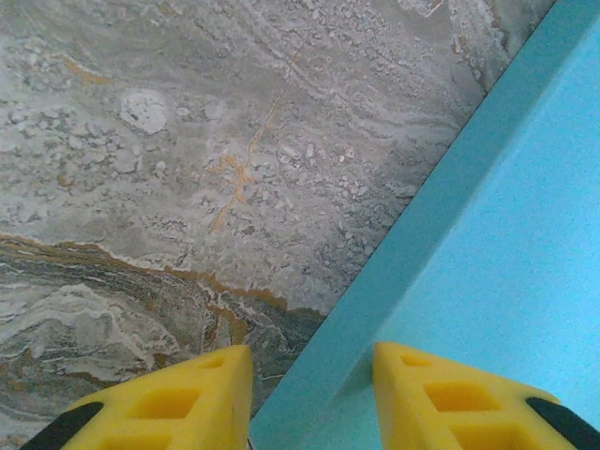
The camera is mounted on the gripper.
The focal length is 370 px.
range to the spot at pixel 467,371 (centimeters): 7.2
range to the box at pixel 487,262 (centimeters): 11.1
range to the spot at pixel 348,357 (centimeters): 9.6
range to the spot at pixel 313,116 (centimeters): 10.7
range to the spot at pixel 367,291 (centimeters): 10.9
